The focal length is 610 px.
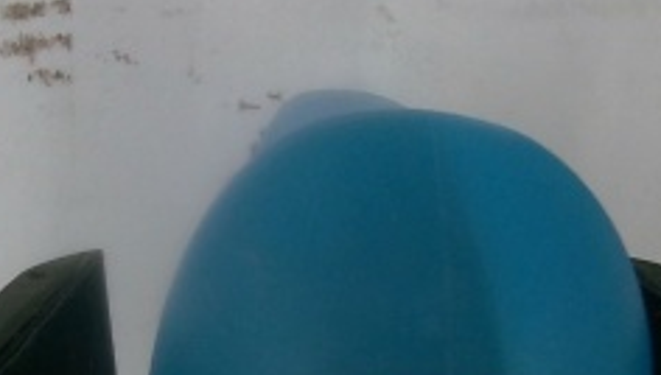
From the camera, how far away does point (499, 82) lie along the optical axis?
0.215 m

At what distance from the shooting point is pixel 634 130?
0.722 ft

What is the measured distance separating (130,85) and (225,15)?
0.040 meters

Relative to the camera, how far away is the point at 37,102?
0.677 ft

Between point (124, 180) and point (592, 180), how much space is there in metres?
0.165

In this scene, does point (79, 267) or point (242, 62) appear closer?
point (79, 267)

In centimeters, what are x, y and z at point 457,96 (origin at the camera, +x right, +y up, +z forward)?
(4.3, 3.1, 21.5)

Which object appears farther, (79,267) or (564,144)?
(564,144)

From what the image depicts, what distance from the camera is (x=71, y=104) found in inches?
8.15

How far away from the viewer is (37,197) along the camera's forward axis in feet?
0.692

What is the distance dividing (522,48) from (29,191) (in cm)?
17.8

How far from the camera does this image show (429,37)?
21.2cm

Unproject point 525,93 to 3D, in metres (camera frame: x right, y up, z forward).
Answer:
(0.066, 0.031, 0.216)

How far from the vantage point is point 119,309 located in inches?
8.61

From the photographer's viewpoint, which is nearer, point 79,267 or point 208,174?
point 79,267

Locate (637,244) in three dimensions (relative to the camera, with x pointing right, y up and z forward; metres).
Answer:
(0.110, -0.021, 0.226)

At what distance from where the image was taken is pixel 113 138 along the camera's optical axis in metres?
0.210

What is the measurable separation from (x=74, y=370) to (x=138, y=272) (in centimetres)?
13.7

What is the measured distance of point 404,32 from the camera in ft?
0.692

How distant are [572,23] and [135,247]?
16.9cm

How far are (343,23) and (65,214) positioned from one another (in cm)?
11.8
